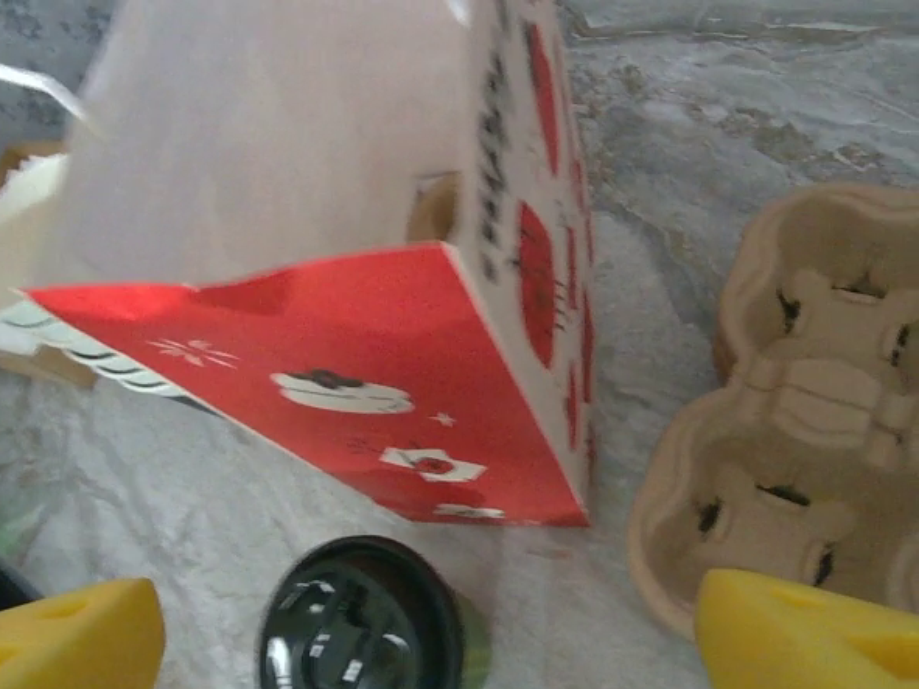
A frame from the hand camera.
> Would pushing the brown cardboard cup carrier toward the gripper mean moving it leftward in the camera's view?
yes
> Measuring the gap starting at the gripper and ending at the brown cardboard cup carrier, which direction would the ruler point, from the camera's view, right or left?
right
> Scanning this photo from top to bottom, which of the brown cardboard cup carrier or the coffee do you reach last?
the coffee
